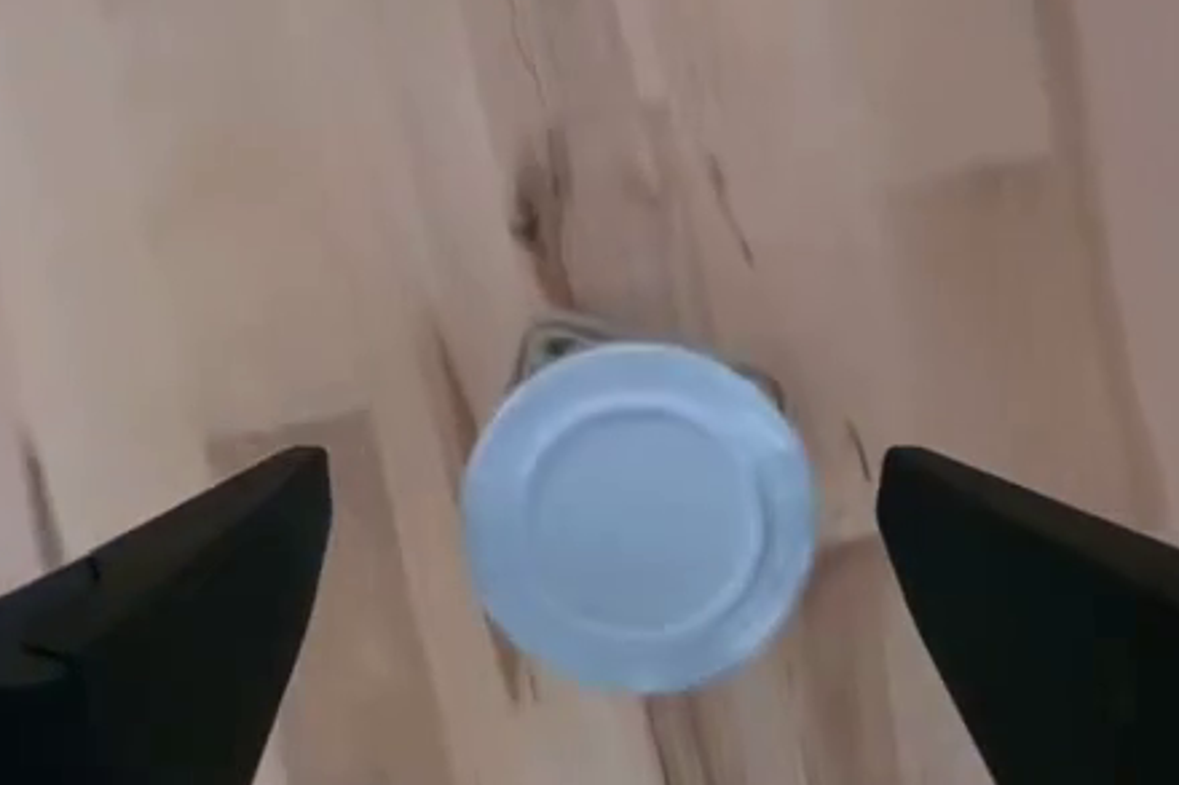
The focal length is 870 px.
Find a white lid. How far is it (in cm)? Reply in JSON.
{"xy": [636, 510], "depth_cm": 10.6}
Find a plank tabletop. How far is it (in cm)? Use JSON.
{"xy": [84, 188], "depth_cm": 22.3}
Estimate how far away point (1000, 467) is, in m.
0.210
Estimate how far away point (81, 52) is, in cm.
22.1
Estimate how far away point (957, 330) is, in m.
0.209
